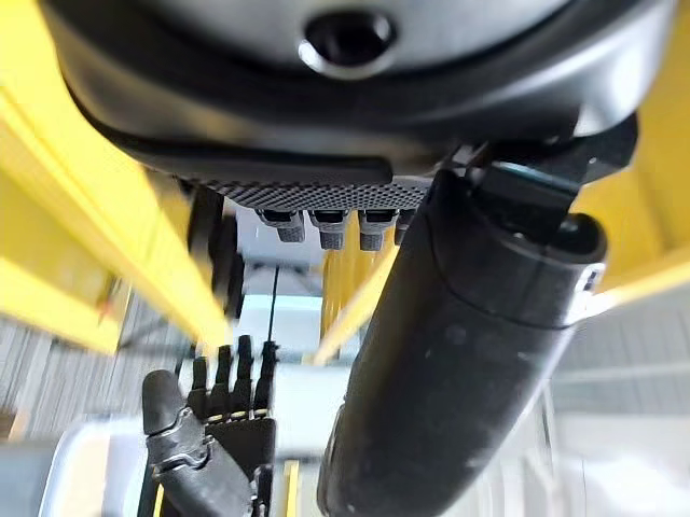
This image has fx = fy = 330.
* **point (445,444) z distance from camera:** 77 mm
* **point (519,375) camera range:** 66 mm
* **Euclidean point (404,319)–point (415,374):** 13 mm
* **true distance point (404,335) to point (445,444):** 30 mm
* **measured depth of point (478,369):** 68 mm
* **3D distance between point (478,369) and point (519,375):** 8 mm
* **point (404,319) camera depth:** 70 mm
